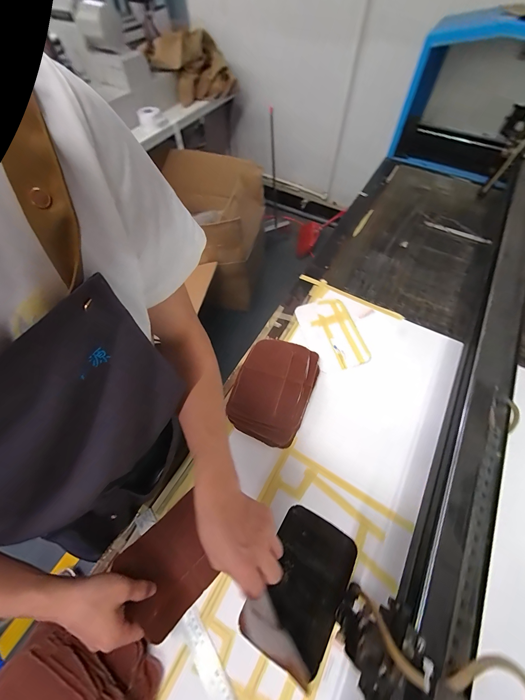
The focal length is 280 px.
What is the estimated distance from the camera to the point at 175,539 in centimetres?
48.3

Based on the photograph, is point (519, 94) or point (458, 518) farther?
point (519, 94)

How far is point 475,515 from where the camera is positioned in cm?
39.5

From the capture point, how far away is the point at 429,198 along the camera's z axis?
0.96 meters

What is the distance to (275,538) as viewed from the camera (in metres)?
0.35

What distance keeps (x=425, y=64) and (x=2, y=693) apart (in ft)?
5.47

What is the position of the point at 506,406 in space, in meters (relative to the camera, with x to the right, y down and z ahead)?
(0.415, 0.096, 0.484)

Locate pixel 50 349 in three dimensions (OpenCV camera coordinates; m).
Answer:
(-0.168, 0.000, 0.225)

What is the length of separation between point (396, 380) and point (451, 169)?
0.91 meters

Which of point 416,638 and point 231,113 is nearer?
point 416,638

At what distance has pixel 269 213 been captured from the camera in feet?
6.51

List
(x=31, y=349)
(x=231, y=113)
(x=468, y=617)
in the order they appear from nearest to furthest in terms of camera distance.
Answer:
(x=31, y=349) → (x=468, y=617) → (x=231, y=113)

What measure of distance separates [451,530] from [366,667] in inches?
7.15

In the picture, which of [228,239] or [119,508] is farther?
[228,239]

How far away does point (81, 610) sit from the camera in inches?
13.66

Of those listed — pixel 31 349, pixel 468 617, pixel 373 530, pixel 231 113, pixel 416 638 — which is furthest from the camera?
pixel 231 113

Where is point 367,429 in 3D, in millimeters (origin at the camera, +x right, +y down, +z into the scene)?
(221, 167, 597)

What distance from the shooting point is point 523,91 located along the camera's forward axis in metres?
0.85

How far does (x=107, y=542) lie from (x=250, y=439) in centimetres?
28.6

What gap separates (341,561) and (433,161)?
4.197ft

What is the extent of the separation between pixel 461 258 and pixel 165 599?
103.9 centimetres

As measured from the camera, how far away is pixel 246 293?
1.46 meters

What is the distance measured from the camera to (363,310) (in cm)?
72.9
